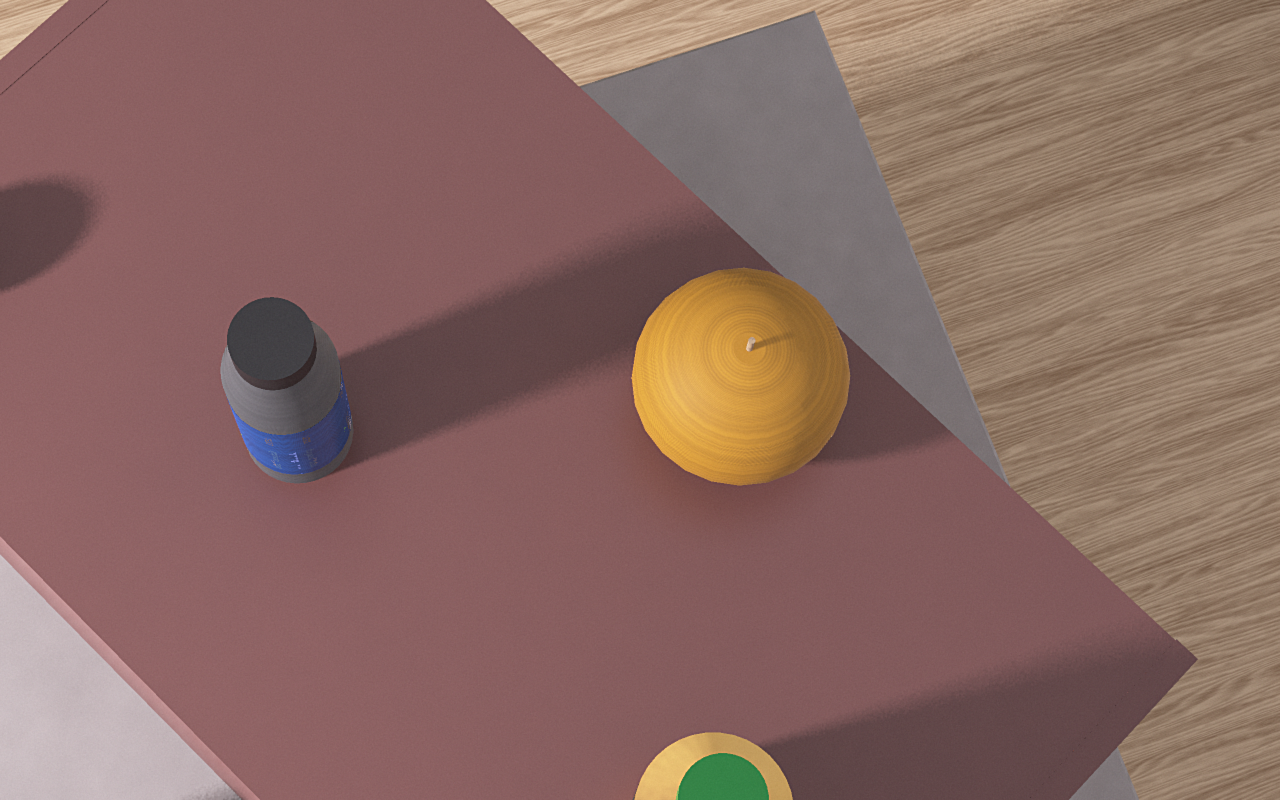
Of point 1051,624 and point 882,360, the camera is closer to point 1051,624.
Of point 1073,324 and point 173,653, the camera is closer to point 173,653.
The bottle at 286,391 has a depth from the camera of 91 centimetres.
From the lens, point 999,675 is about 101 centimetres away.
